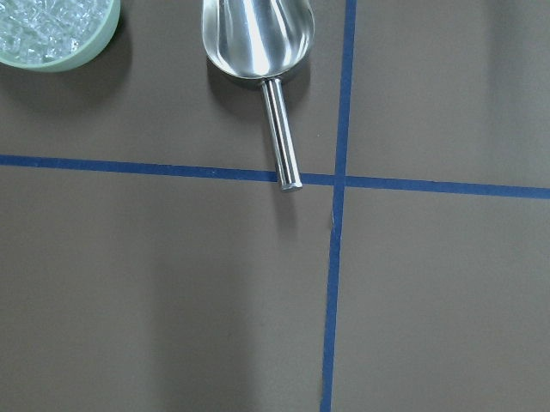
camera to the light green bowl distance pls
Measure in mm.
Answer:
334
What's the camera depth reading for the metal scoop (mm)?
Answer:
354
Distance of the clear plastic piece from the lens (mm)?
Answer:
342
